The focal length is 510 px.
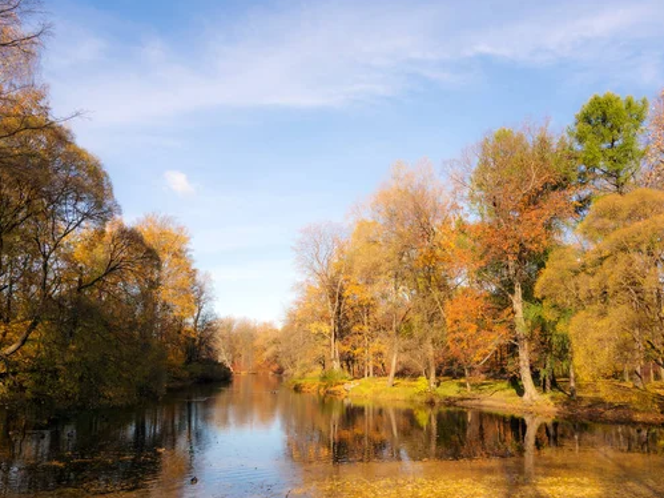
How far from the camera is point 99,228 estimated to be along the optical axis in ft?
74.5

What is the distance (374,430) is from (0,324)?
18.6 meters

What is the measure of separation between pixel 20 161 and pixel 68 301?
13.7 metres

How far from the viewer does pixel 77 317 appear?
73.3ft

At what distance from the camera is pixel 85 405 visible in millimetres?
30863

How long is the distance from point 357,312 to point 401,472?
3784cm

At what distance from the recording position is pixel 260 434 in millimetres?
24503

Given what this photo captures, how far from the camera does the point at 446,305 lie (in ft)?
124

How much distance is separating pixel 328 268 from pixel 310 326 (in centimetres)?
632

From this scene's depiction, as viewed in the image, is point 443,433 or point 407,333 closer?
point 443,433

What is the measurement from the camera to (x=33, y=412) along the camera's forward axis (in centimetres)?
2655

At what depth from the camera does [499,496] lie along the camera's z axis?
12.7 metres

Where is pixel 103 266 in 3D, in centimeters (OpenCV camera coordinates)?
(-1211, 95, 2716)

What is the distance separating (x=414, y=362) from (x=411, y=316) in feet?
16.5

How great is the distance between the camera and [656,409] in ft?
84.5

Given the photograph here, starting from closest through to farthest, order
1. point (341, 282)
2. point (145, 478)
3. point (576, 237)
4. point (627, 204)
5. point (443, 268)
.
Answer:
point (145, 478)
point (627, 204)
point (576, 237)
point (443, 268)
point (341, 282)

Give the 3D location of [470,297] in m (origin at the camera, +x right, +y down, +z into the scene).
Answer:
(9.75, 3.42, 35.82)

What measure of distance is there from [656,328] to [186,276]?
40942 mm

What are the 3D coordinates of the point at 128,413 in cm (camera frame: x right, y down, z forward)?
(-1262, 1019, 3186)

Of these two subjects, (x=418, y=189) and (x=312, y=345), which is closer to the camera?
(x=418, y=189)

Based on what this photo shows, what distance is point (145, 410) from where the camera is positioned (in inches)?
1331

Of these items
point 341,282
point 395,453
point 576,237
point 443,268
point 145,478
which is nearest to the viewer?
point 145,478
